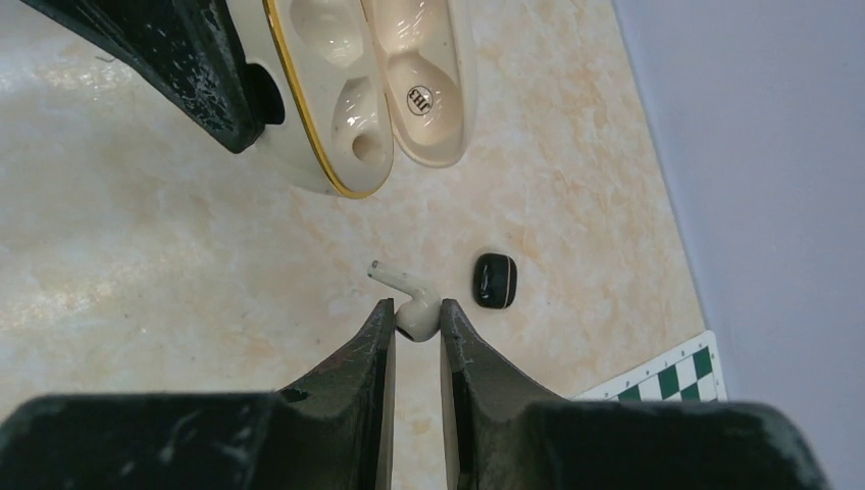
How close are the fingertips to the cream charging case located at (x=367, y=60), distance-wise? Use a full sentence.
The cream charging case sits 3 in from the gripper's fingertips.
Is the whitish earbud less than 0.8 in from where the fingers end?
yes
